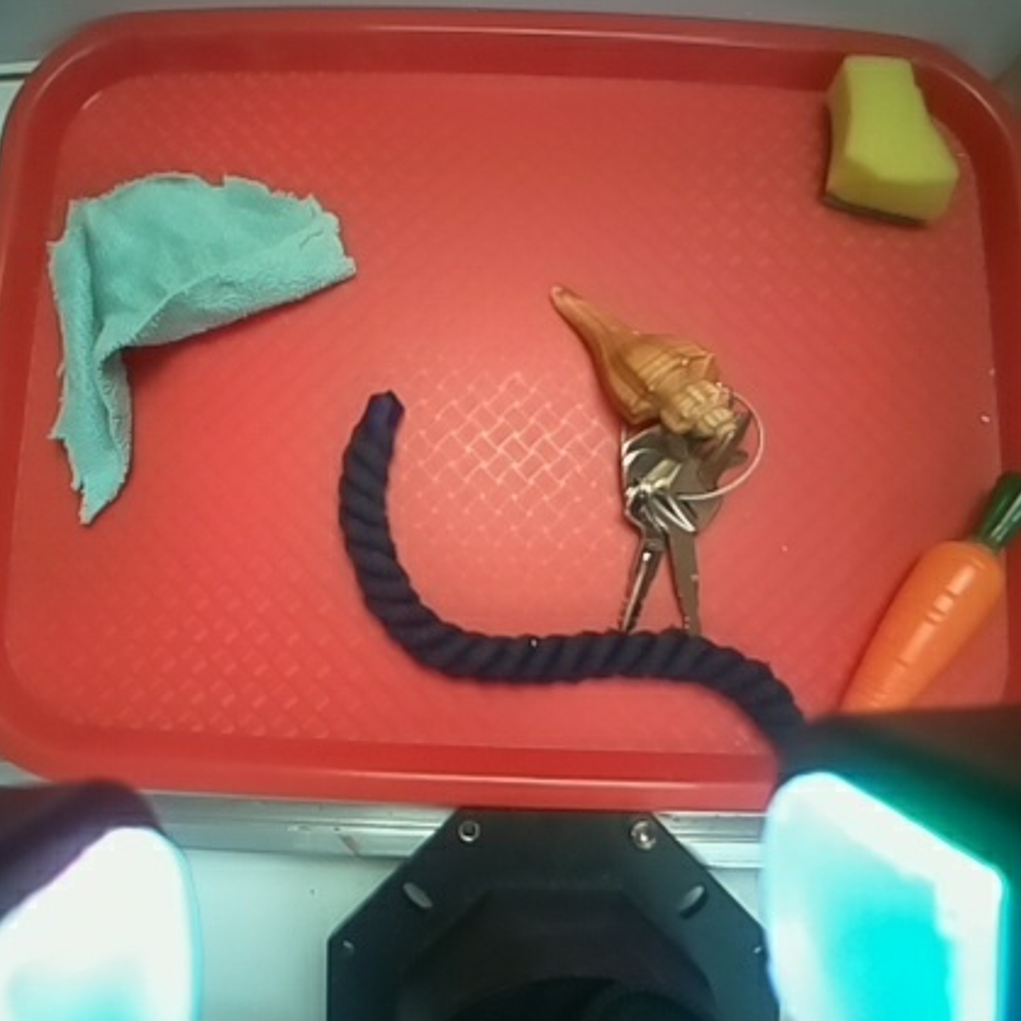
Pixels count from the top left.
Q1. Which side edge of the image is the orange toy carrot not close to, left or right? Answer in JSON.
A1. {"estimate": "left"}

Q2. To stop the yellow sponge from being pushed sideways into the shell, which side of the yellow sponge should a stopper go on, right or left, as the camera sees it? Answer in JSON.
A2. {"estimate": "left"}

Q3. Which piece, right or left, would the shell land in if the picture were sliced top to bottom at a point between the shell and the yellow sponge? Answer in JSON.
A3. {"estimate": "left"}

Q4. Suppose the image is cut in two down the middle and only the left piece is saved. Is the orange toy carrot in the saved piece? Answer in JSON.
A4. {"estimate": "no"}

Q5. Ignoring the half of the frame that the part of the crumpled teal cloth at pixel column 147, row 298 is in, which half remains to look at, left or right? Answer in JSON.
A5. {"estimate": "right"}

